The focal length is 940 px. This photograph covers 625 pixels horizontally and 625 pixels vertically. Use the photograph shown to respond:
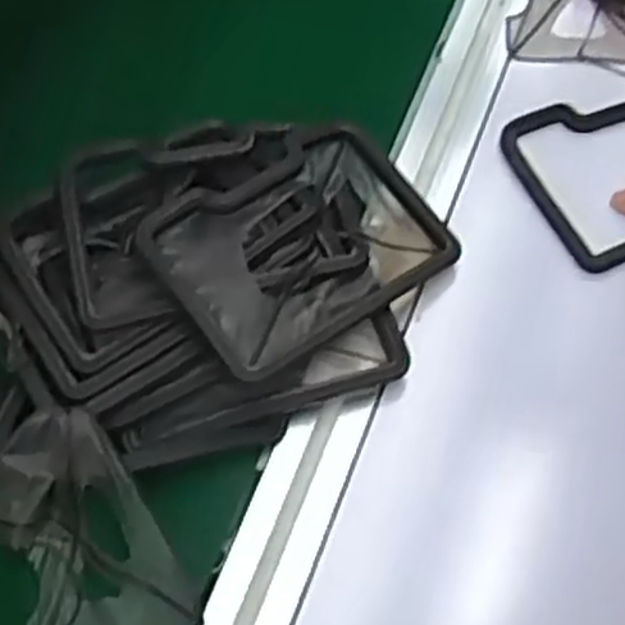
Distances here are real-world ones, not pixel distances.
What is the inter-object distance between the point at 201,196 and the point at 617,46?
278mm

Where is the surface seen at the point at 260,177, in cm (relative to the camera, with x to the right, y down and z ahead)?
(-2.7, -7.0, 48.9)

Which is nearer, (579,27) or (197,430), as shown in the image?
(197,430)

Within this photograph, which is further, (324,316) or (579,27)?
(579,27)

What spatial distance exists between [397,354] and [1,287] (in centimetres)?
20.1

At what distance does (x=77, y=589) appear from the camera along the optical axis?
44.4 centimetres

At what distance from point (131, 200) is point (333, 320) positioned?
131 mm

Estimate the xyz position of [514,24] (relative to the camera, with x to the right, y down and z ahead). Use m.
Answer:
(0.123, -0.176, 0.577)

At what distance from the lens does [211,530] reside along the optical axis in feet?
1.525

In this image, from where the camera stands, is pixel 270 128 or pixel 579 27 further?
pixel 579 27

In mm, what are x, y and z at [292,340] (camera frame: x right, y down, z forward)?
(-10, 13, 455)

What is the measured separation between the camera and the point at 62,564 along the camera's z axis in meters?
0.448

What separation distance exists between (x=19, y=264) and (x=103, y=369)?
0.242 ft

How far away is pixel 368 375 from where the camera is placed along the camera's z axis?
466 mm

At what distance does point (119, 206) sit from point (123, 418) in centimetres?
11.7

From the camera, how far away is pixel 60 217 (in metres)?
0.491

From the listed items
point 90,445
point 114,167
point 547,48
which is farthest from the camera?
point 547,48

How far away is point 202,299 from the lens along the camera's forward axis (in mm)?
455

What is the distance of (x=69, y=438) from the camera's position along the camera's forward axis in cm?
43.6

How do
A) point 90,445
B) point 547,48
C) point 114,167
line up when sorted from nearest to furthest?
point 90,445 < point 114,167 < point 547,48

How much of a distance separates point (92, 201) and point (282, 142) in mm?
104

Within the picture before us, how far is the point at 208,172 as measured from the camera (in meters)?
0.500

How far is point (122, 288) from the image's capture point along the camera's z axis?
1.584 ft
